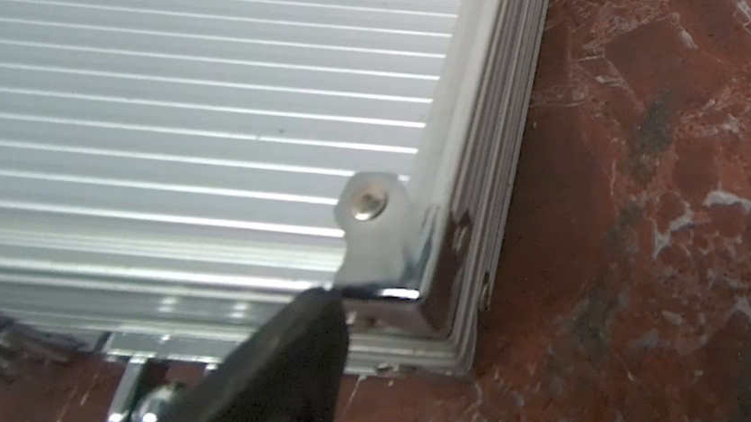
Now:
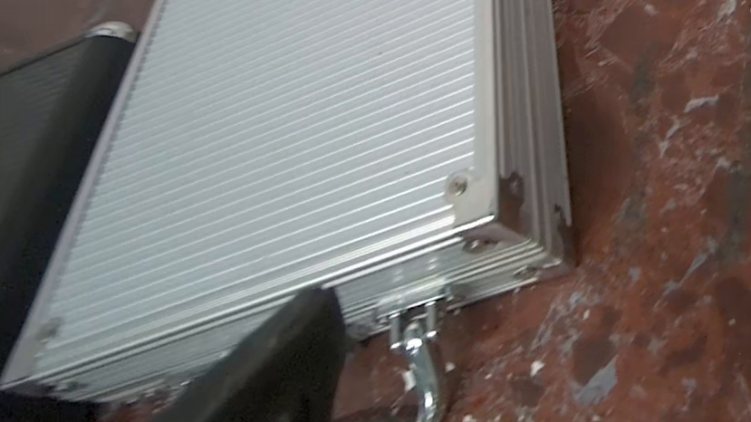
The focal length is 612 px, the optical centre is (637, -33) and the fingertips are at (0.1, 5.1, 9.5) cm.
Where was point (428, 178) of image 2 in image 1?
[317, 160]
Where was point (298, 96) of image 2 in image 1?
out of view
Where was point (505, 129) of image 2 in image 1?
[476, 135]
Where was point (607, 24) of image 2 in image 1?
[622, 31]
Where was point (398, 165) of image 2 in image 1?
[269, 110]
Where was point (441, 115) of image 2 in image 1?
[376, 59]
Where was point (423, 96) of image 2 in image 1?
[355, 12]
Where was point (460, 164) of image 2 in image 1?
[385, 161]
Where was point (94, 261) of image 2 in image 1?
out of view
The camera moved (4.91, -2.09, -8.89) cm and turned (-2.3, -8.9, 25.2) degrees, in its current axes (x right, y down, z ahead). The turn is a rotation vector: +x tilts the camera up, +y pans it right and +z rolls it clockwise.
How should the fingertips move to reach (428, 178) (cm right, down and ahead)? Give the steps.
Same point in image 1: (317, 160)
Lens distortion: small
With the camera's turn undone = (317, 160) rotated by (2.3, 8.9, -25.2) degrees = (528, 214)
Disparity in x = 528 - 428 = 100 px
Pixels from centre = 528 - 637 = -109 px
Depth = (focal length * move right - pixels from centre * move ahead) / disparity = (612 * 4.91 - (-109) * (-8.89)) / 100 = (3004.92 - 969.01) / 100 = 2035.91 / 100 = 20.4 cm
Right of the camera ≈ -6.9 cm
Down from the camera ≈ 6.5 cm
Offset = (right, down, depth) - fingertips = (-6.9, 6.5, 20.4) - (0.1, 5.1, 9.5) = (-7.0, 1.4, 10.9) cm
Between the fingers? no
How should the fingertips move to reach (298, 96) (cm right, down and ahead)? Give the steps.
Same point in image 1: out of view, so can't triangulate
Estimated depth ≈ 25.5 cm
Right of the camera ≈ -14.1 cm
Down from the camera ≈ 5.0 cm
Offset = (right, down, depth) - fingertips = (-14.1, 5.0, 25.5) - (0.1, 5.1, 9.5) = (-14.2, -0.1, 16.0) cm
Between the fingers? no
